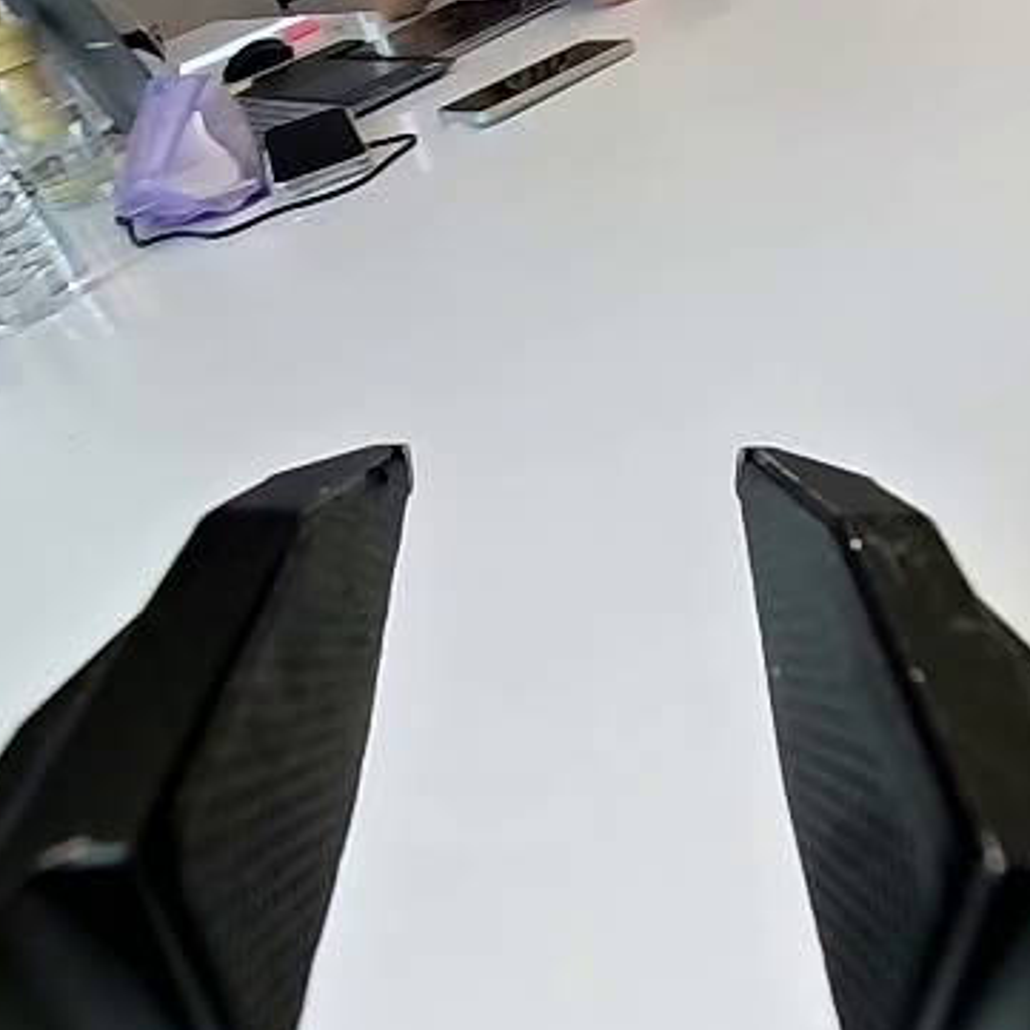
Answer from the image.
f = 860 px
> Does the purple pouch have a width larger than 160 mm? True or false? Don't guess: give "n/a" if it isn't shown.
false
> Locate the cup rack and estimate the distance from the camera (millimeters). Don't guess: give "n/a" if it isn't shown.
n/a
